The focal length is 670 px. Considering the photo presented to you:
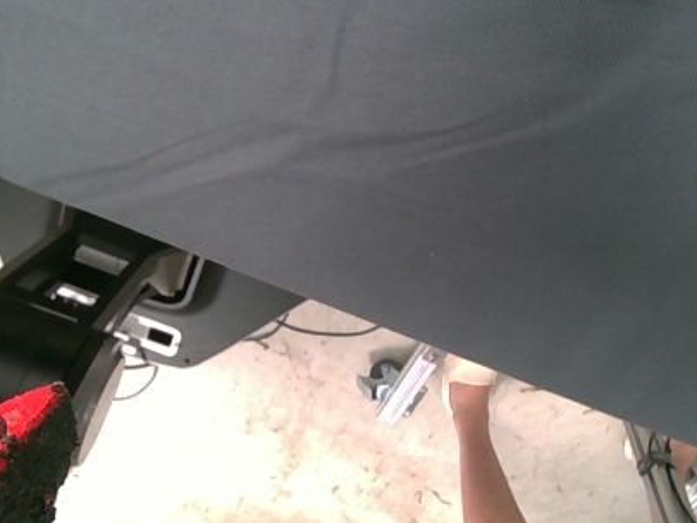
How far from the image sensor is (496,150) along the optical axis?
22.1 cm

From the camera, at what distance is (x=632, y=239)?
236 millimetres

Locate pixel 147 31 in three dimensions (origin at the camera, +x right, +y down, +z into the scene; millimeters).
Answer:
(-64, -73, 209)

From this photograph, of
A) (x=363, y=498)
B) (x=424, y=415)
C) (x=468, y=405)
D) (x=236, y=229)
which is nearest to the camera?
(x=236, y=229)

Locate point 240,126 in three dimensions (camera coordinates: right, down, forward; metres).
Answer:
(-0.037, -0.046, 0.224)

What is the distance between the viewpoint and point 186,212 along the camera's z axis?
244mm

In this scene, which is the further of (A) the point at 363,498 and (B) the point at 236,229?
(A) the point at 363,498

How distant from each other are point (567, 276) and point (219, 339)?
0.815m

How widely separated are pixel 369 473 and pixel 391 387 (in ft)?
1.404

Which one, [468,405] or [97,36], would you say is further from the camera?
[468,405]

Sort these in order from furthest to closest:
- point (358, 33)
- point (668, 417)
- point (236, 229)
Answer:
point (668, 417), point (236, 229), point (358, 33)

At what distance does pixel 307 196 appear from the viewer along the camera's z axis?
237mm

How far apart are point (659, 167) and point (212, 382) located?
138.1 centimetres

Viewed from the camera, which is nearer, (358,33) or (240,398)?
(358,33)

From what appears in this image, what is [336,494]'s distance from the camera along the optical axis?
168.2 cm

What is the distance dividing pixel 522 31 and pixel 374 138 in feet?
0.187

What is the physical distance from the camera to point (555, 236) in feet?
0.779

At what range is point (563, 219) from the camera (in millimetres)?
234

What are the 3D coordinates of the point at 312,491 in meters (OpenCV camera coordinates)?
(-0.092, 0.581, 1.682)

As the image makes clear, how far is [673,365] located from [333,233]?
146 millimetres

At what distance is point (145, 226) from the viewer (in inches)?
9.78

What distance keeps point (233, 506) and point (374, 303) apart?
164.3cm

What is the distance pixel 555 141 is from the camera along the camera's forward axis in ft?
0.716
